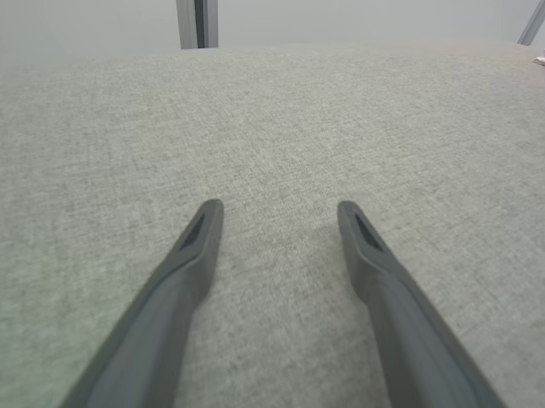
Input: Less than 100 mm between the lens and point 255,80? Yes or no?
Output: No.
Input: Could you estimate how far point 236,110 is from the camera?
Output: 162 mm.
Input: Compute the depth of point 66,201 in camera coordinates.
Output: 114 mm.
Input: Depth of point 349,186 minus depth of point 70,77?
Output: -59 mm.
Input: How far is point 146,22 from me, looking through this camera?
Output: 481 mm.
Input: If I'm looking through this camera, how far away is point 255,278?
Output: 96 mm.
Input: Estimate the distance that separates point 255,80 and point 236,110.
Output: 43 mm.
